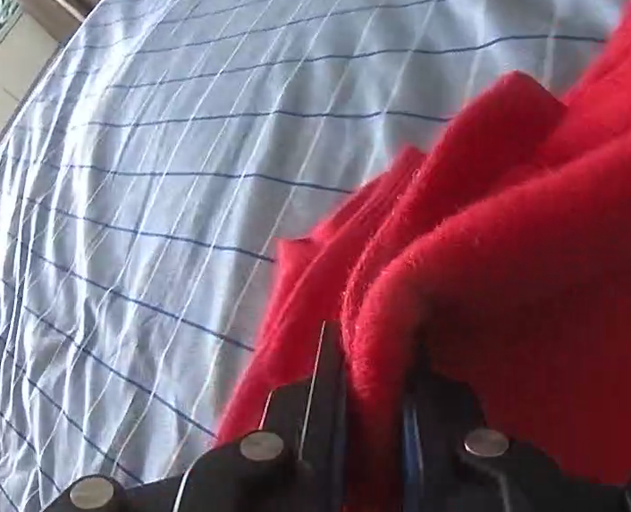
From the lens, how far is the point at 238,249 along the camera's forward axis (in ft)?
1.08

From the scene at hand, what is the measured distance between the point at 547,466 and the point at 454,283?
0.04 metres

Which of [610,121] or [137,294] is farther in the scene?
[137,294]

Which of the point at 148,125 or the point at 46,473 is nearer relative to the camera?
the point at 46,473

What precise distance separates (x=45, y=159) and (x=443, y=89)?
52.7 centimetres

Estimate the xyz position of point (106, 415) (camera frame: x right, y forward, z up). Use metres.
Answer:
(-0.139, 0.337, -0.108)

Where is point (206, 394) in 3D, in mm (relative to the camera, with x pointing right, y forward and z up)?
(-61, 293, -77)

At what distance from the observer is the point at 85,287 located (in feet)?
1.39

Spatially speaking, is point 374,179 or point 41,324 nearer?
point 374,179

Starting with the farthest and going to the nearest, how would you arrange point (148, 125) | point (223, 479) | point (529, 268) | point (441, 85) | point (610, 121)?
point (148, 125), point (441, 85), point (610, 121), point (529, 268), point (223, 479)

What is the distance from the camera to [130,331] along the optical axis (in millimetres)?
359

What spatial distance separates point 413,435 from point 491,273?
0.04m

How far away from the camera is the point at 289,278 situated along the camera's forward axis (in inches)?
10.70

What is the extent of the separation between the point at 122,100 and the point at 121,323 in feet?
0.92

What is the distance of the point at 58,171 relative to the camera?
57.6cm

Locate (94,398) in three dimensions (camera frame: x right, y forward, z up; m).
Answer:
(-0.155, 0.354, -0.101)

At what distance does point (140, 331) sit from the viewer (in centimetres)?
35.3

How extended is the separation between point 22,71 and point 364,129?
1.86 metres

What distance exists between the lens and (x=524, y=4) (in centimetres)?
28.2

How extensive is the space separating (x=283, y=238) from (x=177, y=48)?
32.8 cm

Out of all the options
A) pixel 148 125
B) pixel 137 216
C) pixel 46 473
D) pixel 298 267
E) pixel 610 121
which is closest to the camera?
pixel 610 121

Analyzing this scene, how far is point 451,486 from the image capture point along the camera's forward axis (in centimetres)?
7.2

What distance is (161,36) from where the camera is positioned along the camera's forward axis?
578 millimetres
